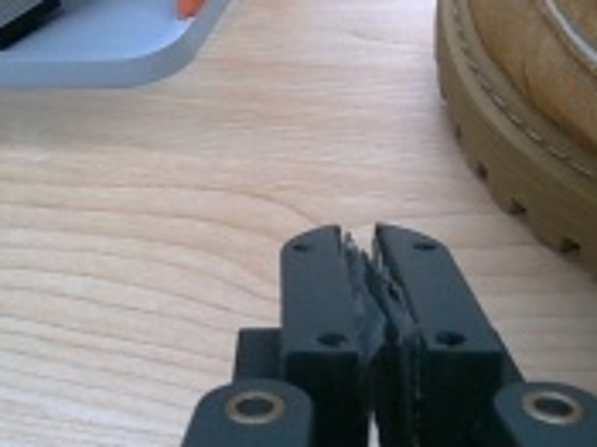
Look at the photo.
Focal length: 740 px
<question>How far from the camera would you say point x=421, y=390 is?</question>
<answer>Roughly 77 mm from the viewpoint.</answer>
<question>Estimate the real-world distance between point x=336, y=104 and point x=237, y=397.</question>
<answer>I'd say 199 mm.</answer>
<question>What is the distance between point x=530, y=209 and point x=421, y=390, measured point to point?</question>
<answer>About 130 mm apart.</answer>
